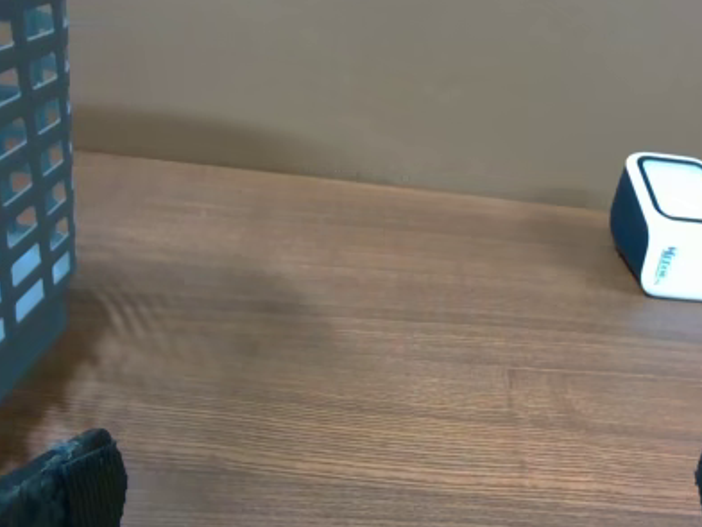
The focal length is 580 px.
Q1. Which side of the white barcode scanner do I put my fingers on to slide it closer to the gripper, right or left, in the camera view?
A1. Right

Q2. From the camera's view, to which side is the gripper displaced from the white barcode scanner, right or left?
A2. Left

